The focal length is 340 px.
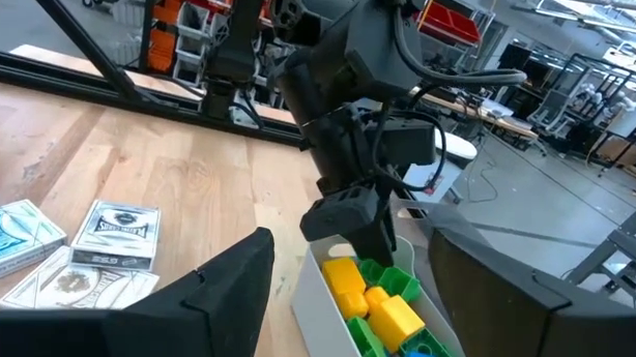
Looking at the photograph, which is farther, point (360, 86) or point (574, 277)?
point (574, 277)

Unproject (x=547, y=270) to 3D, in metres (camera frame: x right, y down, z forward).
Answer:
(1.719, 0.691, 2.475)

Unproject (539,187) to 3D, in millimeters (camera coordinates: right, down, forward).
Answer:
(2818, 119, 4235)

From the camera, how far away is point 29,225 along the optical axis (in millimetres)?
303

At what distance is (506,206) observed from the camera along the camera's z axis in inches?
129.25

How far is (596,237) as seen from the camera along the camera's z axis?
11.249 ft

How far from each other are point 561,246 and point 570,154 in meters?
3.18

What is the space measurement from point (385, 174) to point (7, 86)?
0.60 meters

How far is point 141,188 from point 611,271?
2.92 metres

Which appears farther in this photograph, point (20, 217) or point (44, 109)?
point (44, 109)

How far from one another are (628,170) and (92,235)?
6.84 m

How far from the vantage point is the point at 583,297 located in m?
0.06

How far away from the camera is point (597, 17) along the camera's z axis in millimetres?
4751

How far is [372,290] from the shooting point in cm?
33.3

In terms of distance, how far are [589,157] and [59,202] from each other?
6.63m

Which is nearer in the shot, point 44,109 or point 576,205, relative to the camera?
point 44,109

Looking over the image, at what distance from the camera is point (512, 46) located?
16.764 feet

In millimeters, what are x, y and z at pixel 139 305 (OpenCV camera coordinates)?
(-32, 23, 59)

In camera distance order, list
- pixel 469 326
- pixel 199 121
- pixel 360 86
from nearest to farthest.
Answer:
pixel 469 326 → pixel 360 86 → pixel 199 121

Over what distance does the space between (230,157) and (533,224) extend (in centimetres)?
343.0

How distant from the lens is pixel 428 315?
35.2 centimetres

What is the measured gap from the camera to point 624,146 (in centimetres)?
498.3

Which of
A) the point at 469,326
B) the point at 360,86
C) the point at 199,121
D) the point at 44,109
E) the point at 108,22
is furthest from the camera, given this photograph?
the point at 108,22
